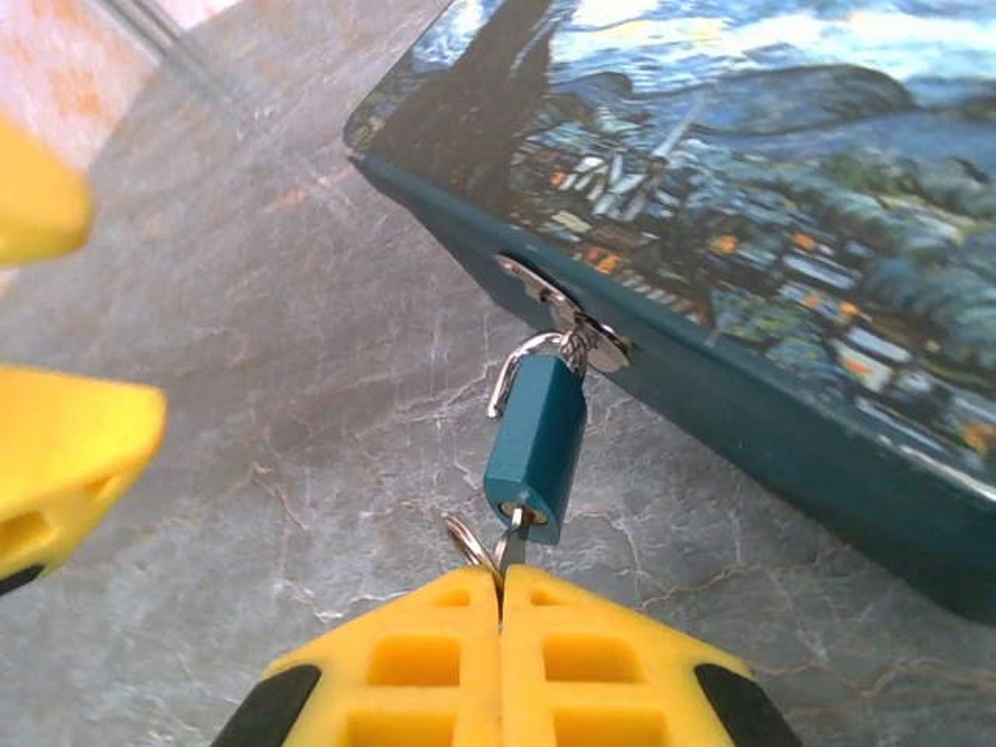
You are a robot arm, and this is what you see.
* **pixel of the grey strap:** not in view
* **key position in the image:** <509, 545>
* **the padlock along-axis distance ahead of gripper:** 1.9 cm
